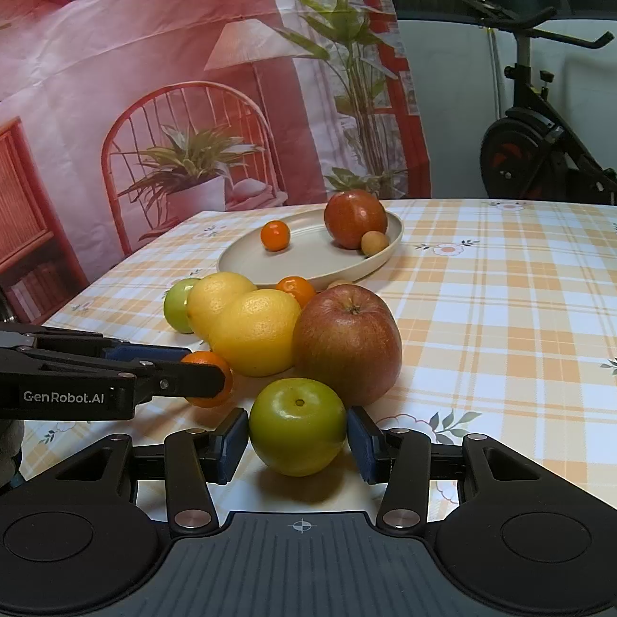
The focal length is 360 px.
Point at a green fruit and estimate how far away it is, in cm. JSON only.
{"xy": [298, 425], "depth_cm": 12.8}
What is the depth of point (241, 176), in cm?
78.2
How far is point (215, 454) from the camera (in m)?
0.097
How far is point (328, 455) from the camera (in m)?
0.134
